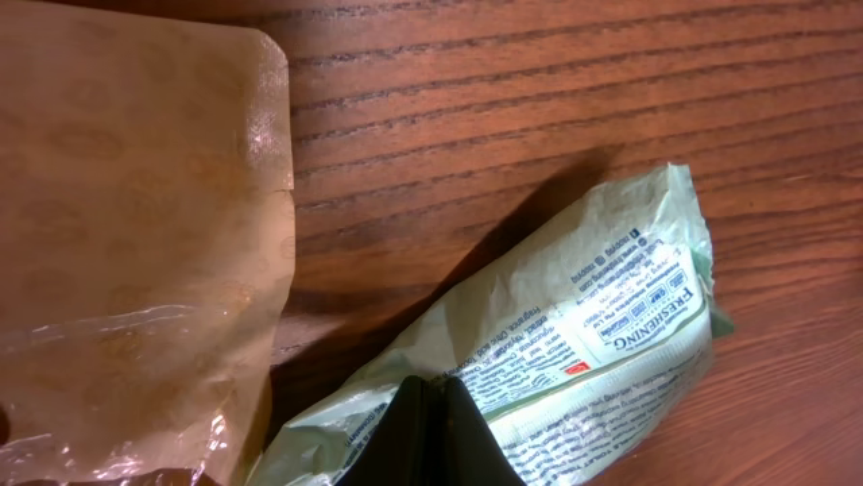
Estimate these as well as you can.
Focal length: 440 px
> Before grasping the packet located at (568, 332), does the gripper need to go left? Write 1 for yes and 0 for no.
0
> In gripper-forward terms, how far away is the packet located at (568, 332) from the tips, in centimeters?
Roughly 0.5 centimeters
